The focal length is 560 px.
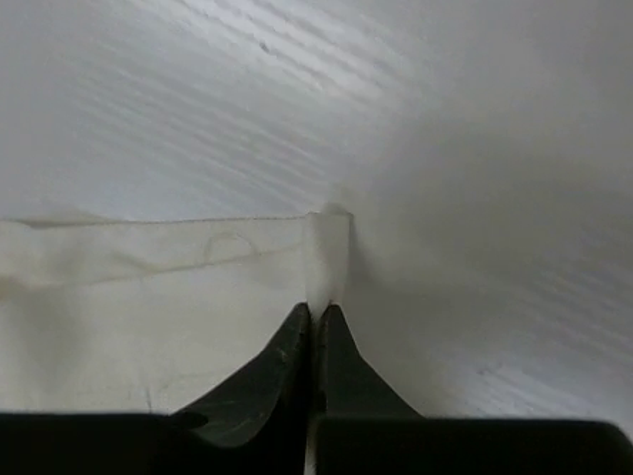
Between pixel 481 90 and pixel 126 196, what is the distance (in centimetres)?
10.0

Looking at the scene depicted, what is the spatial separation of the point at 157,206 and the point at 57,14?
0.055 m

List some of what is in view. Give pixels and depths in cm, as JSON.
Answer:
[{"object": "clothing", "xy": [100, 298], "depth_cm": 17.3}]

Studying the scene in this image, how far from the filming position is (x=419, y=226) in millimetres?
140

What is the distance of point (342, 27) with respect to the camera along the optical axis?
130 mm

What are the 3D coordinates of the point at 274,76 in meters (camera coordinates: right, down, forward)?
(-0.010, -0.039, 0.138)

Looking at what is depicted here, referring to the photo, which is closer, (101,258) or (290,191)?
(290,191)

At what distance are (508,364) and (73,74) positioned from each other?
0.458ft

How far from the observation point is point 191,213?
0.512 ft

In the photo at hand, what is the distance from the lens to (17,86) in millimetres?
158

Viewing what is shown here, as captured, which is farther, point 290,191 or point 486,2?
point 290,191

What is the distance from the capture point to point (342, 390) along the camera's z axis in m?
0.088

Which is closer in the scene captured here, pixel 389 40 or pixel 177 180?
pixel 389 40

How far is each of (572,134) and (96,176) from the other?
12.6 centimetres

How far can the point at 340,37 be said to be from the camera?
0.428 ft

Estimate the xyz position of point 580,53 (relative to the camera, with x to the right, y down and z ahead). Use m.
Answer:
(0.057, -0.040, 0.118)

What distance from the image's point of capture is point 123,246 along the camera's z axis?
167mm

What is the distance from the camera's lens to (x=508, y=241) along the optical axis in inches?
5.35
